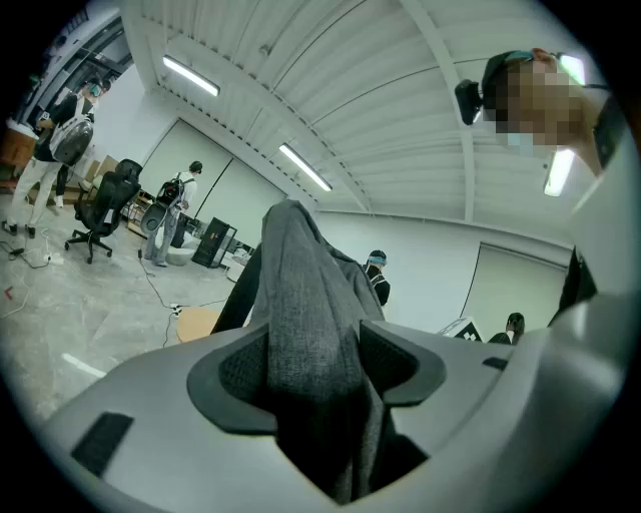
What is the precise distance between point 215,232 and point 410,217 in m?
3.699

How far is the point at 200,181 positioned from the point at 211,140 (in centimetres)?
95.2

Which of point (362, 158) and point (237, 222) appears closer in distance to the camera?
point (362, 158)

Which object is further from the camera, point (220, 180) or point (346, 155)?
point (220, 180)

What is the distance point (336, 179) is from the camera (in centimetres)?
274.1

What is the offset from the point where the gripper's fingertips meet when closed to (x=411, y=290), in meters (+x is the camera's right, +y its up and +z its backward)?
(1.316, -0.487, -1.839)

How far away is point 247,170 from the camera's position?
311.9 centimetres

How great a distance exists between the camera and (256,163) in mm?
3017

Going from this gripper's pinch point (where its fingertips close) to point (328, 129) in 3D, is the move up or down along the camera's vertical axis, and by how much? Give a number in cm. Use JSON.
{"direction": "up", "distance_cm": 169.1}

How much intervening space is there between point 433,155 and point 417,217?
3.538 feet

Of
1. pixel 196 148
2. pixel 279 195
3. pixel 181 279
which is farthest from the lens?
pixel 279 195

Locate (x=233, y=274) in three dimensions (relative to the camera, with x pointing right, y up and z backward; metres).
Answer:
(-1.746, -0.438, -2.837)

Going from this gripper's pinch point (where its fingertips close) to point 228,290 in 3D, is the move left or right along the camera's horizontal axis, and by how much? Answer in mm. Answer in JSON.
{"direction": "left", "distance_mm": 1579}

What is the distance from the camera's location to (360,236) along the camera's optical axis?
2920mm

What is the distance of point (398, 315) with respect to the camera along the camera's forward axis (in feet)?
6.308

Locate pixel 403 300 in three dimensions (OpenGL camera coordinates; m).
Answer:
(1.212, -0.687, -1.967)

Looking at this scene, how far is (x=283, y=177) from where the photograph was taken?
136.57 inches

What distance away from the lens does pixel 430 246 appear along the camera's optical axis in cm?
197.8

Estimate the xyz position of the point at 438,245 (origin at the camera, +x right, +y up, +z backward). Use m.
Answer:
(1.761, 0.099, -1.900)

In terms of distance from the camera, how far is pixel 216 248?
9.003 feet

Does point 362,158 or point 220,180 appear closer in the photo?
point 362,158

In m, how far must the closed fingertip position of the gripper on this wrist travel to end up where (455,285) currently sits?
2.337

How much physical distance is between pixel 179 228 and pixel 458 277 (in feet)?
14.270

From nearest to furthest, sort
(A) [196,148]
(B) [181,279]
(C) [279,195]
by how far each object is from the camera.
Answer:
1. (B) [181,279]
2. (A) [196,148]
3. (C) [279,195]

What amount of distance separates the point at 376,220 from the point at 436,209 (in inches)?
43.61

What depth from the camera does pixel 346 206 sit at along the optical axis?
3375mm

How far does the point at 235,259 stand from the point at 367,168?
126.10 inches
